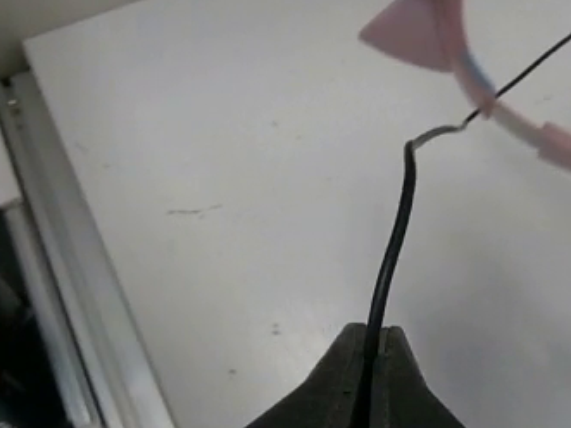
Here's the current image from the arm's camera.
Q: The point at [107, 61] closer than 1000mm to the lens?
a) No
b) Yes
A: b) Yes
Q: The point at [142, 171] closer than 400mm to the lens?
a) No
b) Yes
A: a) No
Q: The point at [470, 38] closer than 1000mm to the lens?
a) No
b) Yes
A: b) Yes
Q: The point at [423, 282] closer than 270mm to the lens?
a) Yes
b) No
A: b) No
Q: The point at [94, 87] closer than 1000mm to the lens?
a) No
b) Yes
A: b) Yes
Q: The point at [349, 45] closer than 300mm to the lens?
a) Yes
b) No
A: b) No
